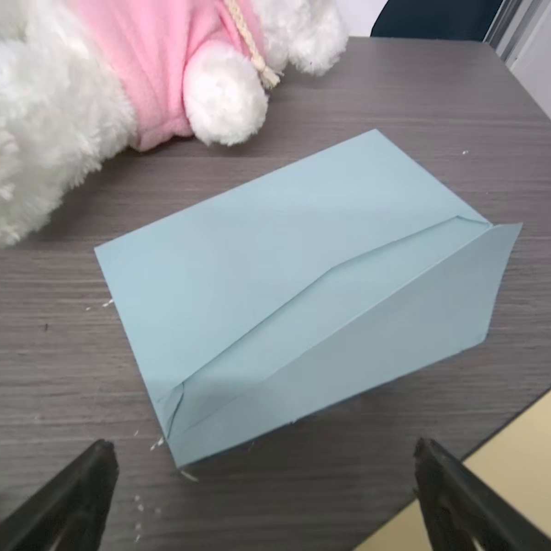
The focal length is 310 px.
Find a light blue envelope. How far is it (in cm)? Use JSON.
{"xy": [290, 291], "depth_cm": 16.3}
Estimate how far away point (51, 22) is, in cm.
15.4
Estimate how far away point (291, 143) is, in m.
0.23
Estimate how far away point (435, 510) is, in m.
0.09
